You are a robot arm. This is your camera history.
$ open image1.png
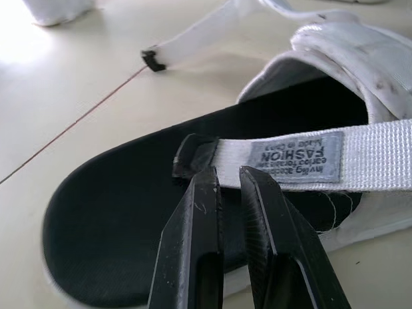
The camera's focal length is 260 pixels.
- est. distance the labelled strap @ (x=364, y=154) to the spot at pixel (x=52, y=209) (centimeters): 13.4
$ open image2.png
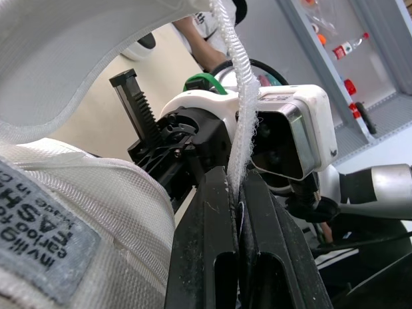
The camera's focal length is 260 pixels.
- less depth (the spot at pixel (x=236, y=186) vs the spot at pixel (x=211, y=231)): spot at pixel (x=211, y=231)
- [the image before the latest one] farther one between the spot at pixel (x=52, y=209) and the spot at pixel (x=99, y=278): spot at pixel (x=52, y=209)
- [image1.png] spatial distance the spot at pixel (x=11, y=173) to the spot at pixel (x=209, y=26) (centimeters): 18.2
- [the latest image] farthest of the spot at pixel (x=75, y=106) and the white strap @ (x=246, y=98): spot at pixel (x=75, y=106)
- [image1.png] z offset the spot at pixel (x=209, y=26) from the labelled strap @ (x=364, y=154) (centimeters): 12.2
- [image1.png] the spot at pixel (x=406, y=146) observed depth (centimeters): 8.6
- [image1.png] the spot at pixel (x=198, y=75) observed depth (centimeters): 22.9
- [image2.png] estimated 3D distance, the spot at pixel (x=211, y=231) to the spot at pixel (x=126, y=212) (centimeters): 4.3
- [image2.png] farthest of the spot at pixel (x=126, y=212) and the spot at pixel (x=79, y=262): spot at pixel (x=126, y=212)
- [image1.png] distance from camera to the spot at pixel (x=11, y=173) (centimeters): 17.4
